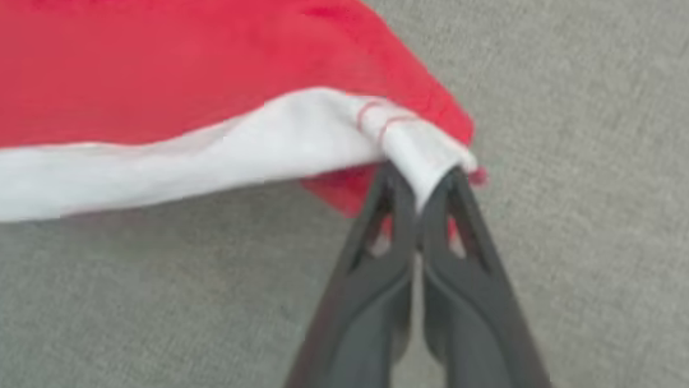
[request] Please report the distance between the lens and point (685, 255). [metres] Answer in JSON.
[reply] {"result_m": 0.219}
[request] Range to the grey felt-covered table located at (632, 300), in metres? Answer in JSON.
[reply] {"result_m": 0.218}
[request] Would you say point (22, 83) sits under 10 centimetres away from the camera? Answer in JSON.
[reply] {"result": false}
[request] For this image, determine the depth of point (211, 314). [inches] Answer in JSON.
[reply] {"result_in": 9.1}
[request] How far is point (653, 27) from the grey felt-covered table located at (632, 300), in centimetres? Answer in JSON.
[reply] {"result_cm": 10.8}
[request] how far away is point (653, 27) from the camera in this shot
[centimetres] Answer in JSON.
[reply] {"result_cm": 23.2}
